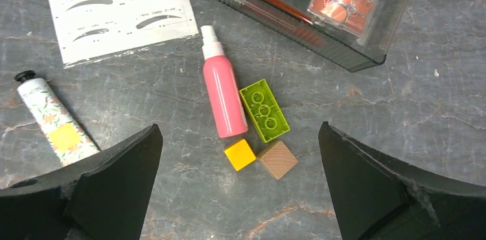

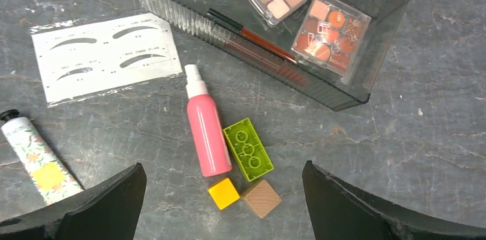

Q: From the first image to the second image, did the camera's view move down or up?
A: up
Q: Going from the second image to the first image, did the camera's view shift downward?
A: yes
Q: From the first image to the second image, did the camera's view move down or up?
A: up
